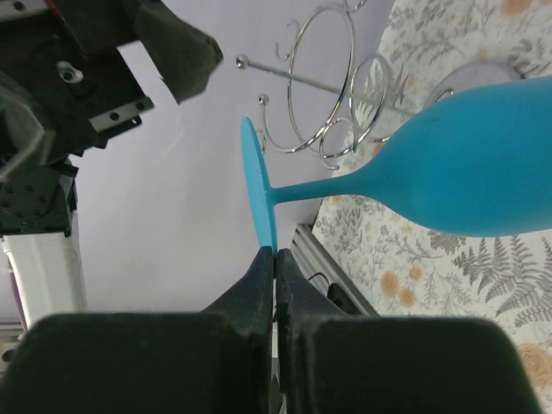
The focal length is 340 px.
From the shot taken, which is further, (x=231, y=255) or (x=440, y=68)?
(x=231, y=255)

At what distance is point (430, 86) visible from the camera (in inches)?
20.05

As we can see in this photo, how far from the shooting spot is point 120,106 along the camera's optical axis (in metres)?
0.240

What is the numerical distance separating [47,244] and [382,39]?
2.012 ft

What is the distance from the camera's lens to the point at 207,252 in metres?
0.790

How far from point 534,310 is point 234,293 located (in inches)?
15.21

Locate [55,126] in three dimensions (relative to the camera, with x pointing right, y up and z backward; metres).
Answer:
(-0.137, 0.050, -0.212)

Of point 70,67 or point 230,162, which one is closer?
point 70,67

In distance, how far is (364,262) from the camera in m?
0.601

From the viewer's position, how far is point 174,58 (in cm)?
22.0

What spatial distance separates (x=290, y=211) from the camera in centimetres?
82.3

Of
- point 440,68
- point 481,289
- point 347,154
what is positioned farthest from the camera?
point 347,154

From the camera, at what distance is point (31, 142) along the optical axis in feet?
0.509

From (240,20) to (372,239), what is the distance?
44.4 cm

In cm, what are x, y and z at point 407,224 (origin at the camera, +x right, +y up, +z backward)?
(20.1, -2.8, -52.2)

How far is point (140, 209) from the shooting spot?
69.5cm

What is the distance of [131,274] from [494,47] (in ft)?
2.494

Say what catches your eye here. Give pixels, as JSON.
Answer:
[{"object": "wine glass", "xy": [472, 165]}]
